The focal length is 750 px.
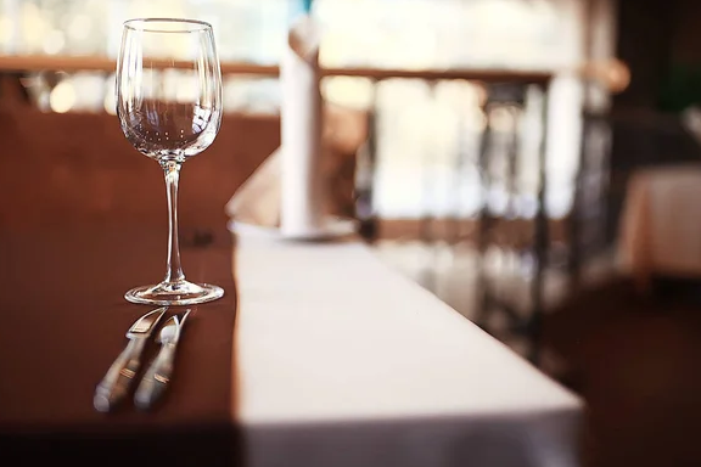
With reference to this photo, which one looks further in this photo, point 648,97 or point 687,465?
point 648,97

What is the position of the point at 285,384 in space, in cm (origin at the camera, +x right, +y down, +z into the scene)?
(-4, 9, 47)

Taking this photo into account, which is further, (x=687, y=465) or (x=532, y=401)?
(x=687, y=465)

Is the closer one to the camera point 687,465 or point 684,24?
point 687,465

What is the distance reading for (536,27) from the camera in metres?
7.01

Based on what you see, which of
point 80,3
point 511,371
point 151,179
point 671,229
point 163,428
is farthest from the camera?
point 80,3

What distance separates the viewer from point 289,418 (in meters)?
0.42

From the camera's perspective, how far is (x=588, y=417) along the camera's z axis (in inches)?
17.9

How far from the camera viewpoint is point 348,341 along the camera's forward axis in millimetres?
560

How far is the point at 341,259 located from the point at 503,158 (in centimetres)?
551

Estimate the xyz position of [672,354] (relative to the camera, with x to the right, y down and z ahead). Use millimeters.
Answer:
(1291, 486, 3025)

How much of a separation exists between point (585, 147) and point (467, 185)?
227 cm

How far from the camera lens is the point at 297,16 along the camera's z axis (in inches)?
40.9

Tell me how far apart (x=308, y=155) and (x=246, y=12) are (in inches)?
232

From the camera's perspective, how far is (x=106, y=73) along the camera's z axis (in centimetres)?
218

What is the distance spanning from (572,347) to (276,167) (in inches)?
85.2

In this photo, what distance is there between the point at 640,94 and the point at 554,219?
1318mm

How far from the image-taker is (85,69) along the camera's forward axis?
6.64 feet

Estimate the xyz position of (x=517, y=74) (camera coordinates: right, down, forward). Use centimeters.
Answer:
(47, -45, 213)

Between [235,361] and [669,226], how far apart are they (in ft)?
12.6

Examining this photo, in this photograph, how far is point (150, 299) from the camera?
68 centimetres

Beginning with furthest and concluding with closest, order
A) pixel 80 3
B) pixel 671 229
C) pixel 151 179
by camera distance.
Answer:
pixel 80 3 > pixel 671 229 > pixel 151 179

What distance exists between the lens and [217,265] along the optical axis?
867mm
